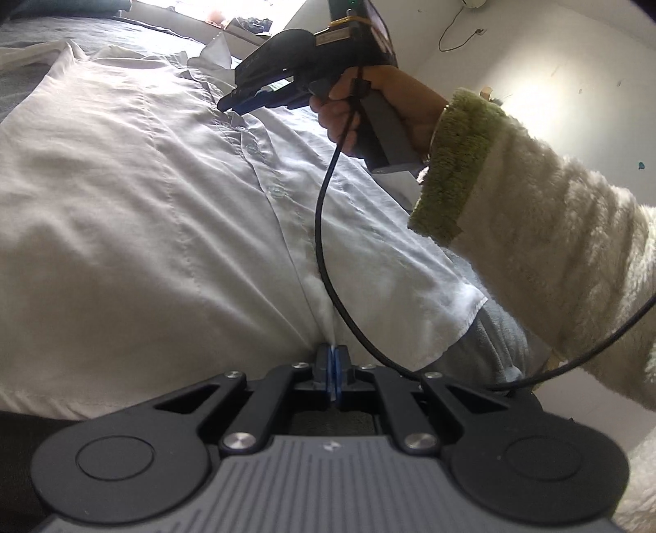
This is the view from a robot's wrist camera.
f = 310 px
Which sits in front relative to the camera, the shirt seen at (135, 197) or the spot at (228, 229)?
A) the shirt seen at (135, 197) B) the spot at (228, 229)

A

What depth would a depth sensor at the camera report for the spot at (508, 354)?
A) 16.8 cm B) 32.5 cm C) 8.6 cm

B

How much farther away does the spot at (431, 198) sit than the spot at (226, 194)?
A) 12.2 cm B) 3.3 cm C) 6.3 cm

B

